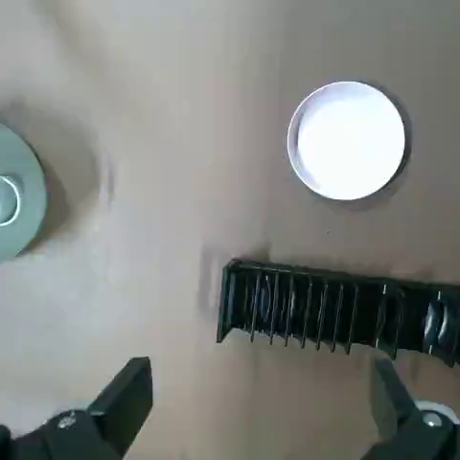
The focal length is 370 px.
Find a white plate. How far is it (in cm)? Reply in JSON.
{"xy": [345, 134], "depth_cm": 60.3}
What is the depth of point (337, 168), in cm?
60.9
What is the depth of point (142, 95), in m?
0.617
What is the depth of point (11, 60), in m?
0.623
